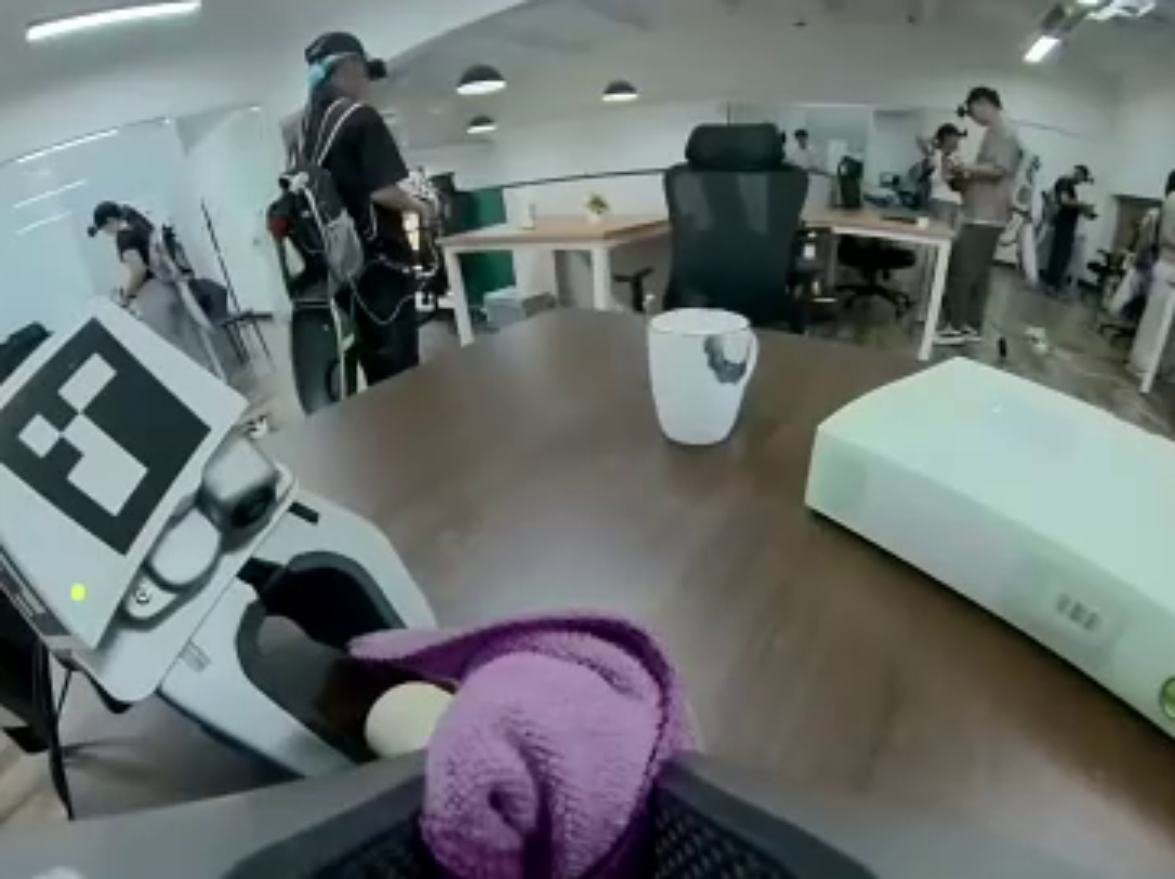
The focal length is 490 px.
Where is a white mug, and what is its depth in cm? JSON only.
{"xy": [705, 351], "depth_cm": 33.1}
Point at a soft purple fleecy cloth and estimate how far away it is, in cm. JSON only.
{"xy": [553, 737], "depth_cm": 8.1}
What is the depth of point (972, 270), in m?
2.222
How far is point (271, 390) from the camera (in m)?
3.168
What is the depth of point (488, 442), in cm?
43.2
